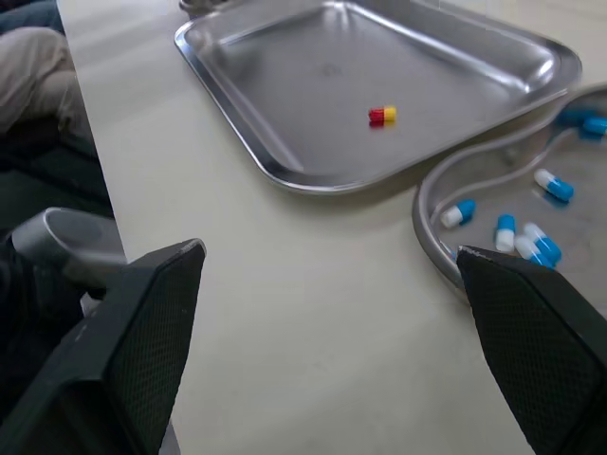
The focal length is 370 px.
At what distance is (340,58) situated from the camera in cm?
34.1

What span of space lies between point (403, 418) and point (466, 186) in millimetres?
117

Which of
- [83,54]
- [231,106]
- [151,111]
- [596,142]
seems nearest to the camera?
[596,142]

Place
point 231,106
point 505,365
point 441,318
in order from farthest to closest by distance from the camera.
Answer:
point 231,106 > point 441,318 > point 505,365

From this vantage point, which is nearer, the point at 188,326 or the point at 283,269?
the point at 188,326

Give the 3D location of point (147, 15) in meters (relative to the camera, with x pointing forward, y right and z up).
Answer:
(0.520, -0.222, 0.303)

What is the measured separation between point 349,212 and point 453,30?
0.206 metres

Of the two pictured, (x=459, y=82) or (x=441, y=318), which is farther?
(x=459, y=82)

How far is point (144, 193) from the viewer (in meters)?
0.256

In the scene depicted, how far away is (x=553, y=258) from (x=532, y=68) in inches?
6.38

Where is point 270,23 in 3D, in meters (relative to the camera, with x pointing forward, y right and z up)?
(0.397, -0.035, 0.222)

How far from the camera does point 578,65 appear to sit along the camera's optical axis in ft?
0.710

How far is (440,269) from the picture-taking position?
5.91 inches

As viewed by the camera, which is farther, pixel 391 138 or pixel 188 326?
pixel 391 138

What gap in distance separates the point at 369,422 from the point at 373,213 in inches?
4.15

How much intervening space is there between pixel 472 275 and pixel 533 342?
1.08 inches

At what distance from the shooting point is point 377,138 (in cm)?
25.0

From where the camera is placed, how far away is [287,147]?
25.9cm

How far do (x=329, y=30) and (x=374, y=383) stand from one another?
0.366 m

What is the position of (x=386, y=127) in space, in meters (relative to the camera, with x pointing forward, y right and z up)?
(0.256, 0.058, 0.070)

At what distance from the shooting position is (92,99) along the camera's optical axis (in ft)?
1.223

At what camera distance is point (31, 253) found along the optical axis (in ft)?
1.225

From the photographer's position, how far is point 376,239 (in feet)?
0.629
